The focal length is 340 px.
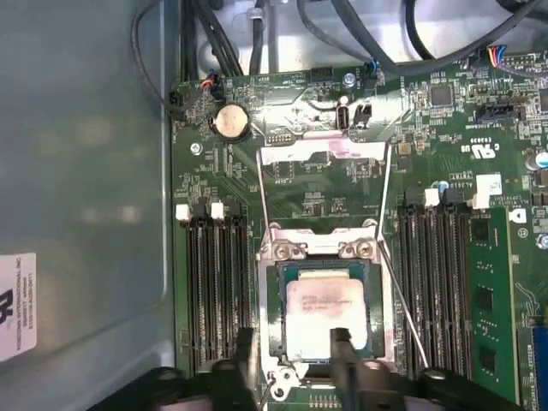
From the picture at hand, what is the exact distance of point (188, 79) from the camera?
0.226 meters

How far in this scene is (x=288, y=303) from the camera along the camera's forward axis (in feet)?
0.624

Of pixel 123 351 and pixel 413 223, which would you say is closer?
pixel 123 351

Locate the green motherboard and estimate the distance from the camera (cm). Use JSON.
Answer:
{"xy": [479, 171], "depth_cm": 19.0}

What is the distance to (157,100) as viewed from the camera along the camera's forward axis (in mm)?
186

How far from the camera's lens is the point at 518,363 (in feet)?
0.596

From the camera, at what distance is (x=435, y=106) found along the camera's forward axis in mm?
195

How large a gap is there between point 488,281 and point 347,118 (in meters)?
0.110

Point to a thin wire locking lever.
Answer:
(405, 307)

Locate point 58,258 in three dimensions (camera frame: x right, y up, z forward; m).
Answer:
(-0.075, -0.017, 0.118)

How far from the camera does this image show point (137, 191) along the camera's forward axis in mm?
175

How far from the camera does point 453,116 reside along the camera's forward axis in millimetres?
193

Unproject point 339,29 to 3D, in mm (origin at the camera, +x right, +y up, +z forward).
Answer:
(44, 116, 218)

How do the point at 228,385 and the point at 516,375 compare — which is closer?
the point at 228,385

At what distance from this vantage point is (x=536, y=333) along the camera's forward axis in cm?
18.0

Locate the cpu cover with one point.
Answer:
(360,153)

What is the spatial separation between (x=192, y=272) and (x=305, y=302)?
0.228ft

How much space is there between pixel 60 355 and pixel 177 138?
0.444 feet

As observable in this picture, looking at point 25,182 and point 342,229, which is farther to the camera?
point 342,229

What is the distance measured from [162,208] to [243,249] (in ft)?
0.178
